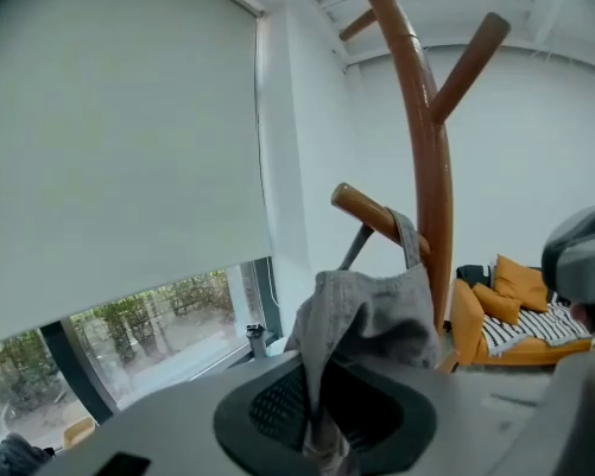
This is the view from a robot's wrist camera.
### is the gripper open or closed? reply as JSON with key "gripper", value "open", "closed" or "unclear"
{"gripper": "unclear"}

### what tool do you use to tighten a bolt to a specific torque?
A torque wrench

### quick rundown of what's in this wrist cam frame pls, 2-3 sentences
A grey fabric bag hangs by its strap from a peg on a wooden coat stand, with the dark gripper right in front of it. On the left there's a big window with a pale roller blind mostly down, showing plants and ground outside. On the right is an orange-yellow sofa with orange cushions and a black-and-white striped throw.

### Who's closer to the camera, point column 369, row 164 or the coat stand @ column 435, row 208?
The coat stand @ column 435, row 208

